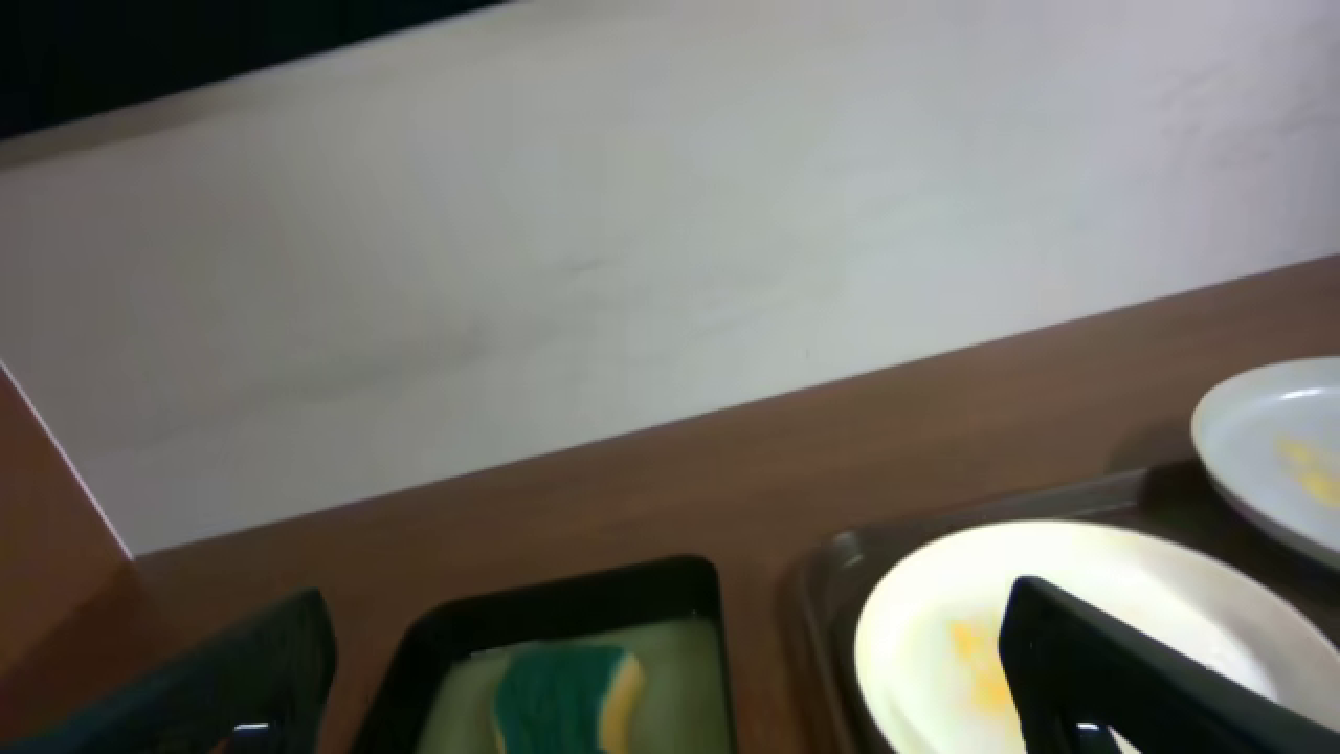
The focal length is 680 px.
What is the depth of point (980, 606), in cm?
36.1
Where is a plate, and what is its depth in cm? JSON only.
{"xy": [932, 683], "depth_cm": 32.5}
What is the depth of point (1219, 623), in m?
0.314
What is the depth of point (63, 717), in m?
0.465
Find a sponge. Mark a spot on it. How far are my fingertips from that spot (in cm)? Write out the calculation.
Where the fingertips would meet: at (667, 619), depth ≈ 9.5 cm
Sponge: at (570, 690), depth ≈ 33.5 cm
Ahead = object depth − fingertip depth = 33.5 − 9.5 = 24.0 cm
Right of the fingertips ≈ -5.1 cm
Down from the fingertips ≈ 12.0 cm
Distance = √(ahead² + right² + down²) = √(24.0² + (-5.1)² + 12.0²) = 27.3 cm
